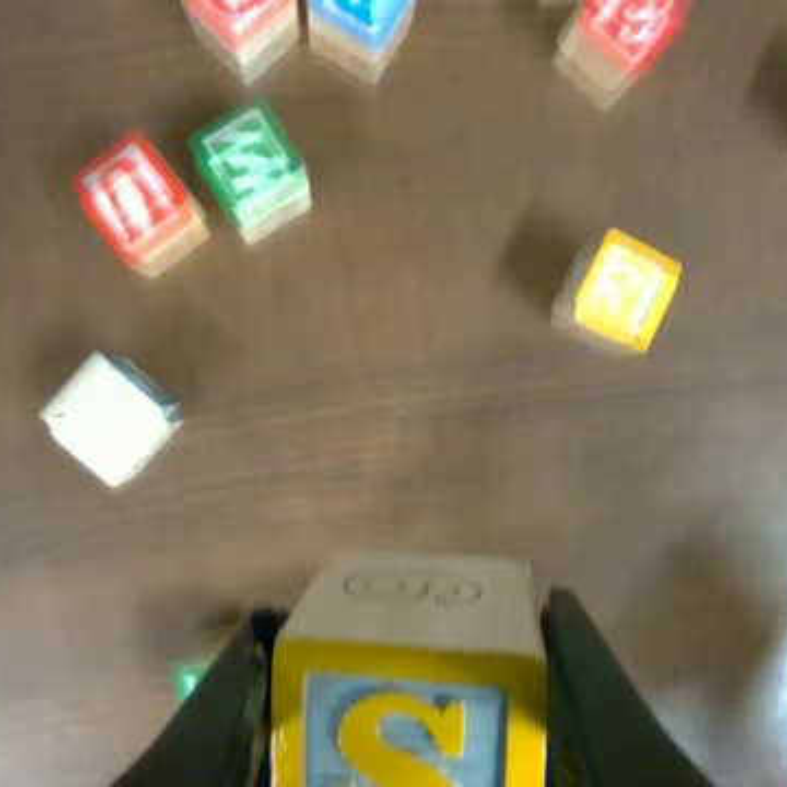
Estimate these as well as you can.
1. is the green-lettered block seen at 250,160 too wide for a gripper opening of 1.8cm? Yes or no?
yes
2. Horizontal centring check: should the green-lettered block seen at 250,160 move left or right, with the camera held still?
right
